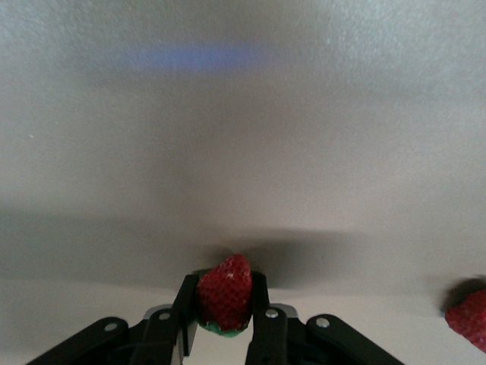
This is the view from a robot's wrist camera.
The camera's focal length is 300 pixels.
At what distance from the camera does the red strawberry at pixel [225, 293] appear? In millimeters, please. 132 mm
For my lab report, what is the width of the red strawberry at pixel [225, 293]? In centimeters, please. 2.6 cm
